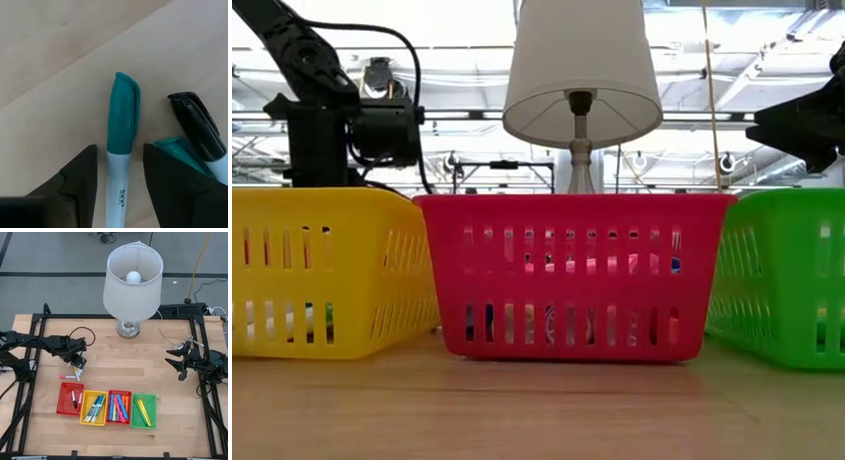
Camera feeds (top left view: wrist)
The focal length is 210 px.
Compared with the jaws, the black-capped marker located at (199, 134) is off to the right.
